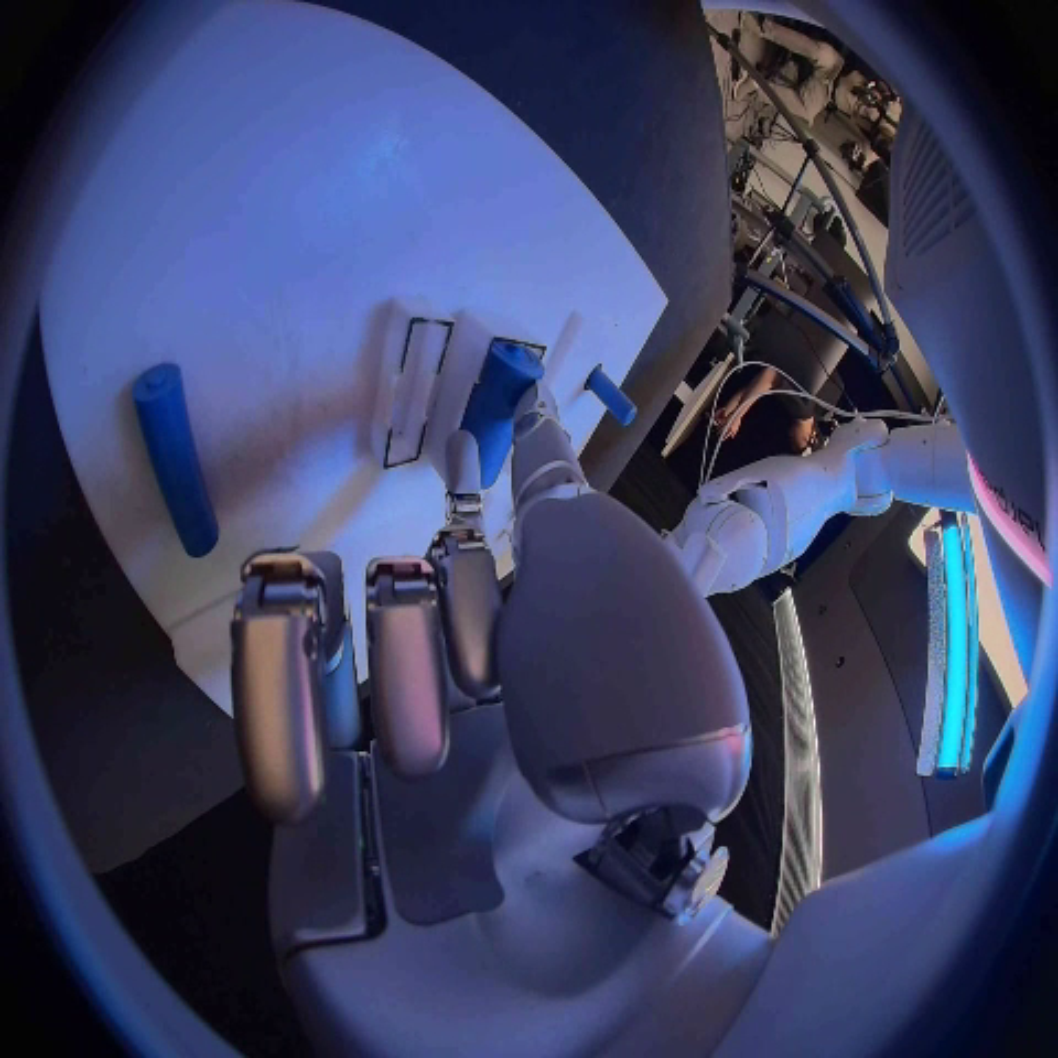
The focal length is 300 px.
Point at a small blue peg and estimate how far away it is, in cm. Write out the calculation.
Location: (611, 397)
Edge pixels: (589, 373), (633, 417)
Span in the image = √((633 - 589)² + (417 - 373)²) = 62 px
True span ≈ 4.3 cm
Depth = focal length × true span / span in the image = 300 × 4.3 / 62 = 20.8 cm
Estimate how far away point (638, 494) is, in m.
1.793
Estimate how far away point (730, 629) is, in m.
1.719
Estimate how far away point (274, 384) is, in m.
0.071
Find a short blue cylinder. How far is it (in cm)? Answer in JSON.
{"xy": [499, 395], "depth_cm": 11.8}
